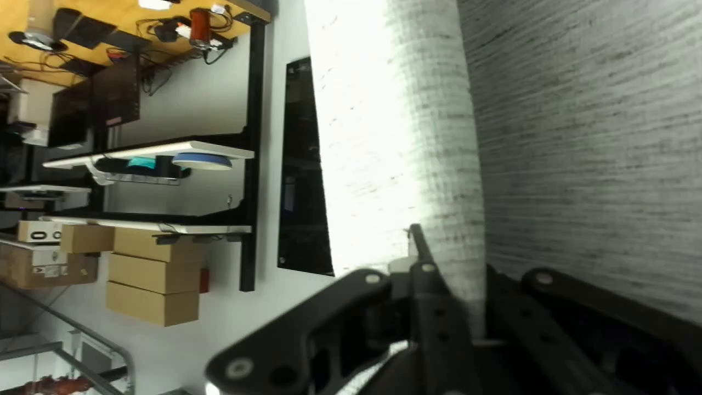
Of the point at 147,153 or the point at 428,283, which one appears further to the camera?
the point at 147,153

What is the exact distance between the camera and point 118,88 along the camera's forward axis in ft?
7.242

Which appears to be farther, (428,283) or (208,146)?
(208,146)

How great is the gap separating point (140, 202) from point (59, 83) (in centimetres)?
143.9

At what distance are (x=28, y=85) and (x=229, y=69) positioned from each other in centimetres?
200.9

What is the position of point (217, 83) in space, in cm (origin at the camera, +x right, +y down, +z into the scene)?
(-76.5, -65.0, 227.4)

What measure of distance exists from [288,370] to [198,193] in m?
2.176

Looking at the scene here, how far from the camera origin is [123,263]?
193.9 cm

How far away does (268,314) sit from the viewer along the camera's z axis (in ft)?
5.714

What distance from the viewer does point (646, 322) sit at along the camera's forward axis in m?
0.100

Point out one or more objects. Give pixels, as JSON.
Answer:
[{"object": "dark panel", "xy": [301, 169]}]

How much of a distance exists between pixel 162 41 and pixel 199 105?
380mm

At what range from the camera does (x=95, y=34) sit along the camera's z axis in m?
2.192

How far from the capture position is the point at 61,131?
2716mm

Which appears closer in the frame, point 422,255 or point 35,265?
point 422,255

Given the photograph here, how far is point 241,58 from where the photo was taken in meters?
2.155

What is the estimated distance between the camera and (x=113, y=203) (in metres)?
2.734

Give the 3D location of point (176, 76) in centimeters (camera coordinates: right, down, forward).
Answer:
(-111.4, -77.1, 254.1)
